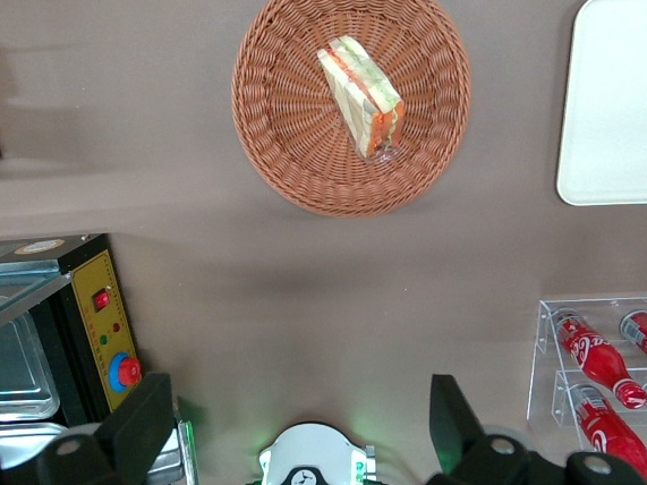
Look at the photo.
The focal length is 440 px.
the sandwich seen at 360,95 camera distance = 47.8 cm
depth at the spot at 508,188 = 60.8 cm
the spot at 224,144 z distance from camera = 61.9 cm
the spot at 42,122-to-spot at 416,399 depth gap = 10.0 cm
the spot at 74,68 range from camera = 60.3 cm
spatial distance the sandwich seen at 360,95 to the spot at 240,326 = 41.4 cm
